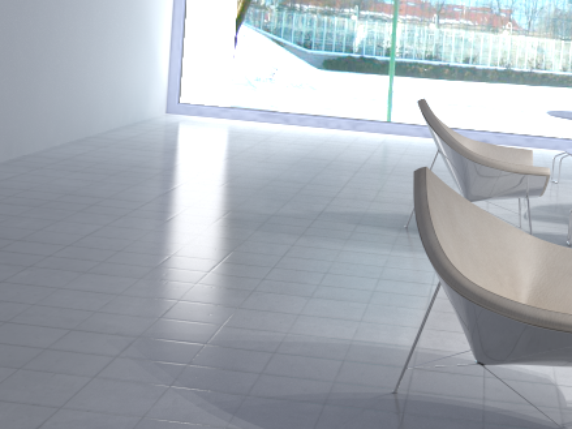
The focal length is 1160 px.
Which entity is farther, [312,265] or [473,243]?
[312,265]

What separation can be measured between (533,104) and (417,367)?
922cm

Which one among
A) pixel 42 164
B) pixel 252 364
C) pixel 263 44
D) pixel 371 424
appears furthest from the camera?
pixel 263 44

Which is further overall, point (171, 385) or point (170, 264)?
point (170, 264)

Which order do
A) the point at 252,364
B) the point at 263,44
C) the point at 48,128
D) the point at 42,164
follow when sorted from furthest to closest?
1. the point at 263,44
2. the point at 48,128
3. the point at 42,164
4. the point at 252,364

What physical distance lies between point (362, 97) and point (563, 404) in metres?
9.58

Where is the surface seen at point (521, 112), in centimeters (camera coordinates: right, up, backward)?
(267, 115, -1292)

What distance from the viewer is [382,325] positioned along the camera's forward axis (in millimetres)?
4639

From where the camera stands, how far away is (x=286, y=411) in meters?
3.62

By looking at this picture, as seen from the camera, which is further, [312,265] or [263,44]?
[263,44]

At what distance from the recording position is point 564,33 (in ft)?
41.6

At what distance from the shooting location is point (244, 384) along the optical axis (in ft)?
12.6

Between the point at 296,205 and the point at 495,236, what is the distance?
338 centimetres

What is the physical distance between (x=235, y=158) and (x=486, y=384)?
5.25 m

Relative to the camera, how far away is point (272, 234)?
6.26m

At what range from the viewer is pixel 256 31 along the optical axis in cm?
1330

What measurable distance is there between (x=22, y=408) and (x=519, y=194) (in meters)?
3.60

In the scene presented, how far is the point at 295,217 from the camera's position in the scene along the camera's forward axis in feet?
22.3

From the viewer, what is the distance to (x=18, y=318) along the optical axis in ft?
14.5

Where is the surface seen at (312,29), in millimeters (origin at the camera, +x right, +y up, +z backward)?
(298, 2125, -13178)

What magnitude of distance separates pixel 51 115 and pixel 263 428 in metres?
5.79

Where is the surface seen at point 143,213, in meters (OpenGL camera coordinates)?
(-0.79, 0.01, -6.59)

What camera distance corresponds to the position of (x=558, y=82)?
12789mm
